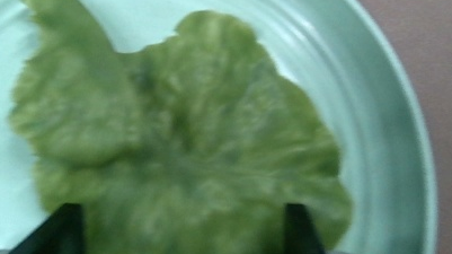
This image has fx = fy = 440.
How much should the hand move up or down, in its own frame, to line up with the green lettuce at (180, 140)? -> Up 1.3 inches
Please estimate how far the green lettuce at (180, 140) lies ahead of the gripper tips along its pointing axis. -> 0.2 inches
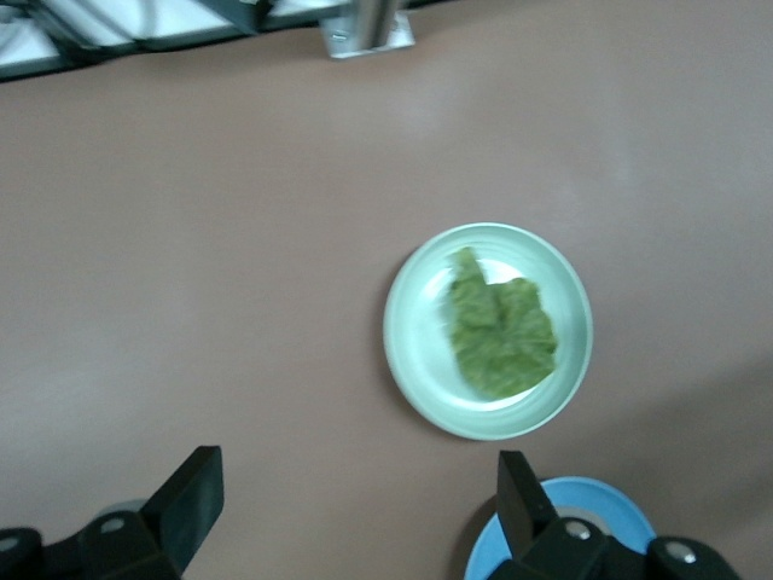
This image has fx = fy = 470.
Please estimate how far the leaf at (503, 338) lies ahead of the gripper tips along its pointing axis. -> 11.2 inches
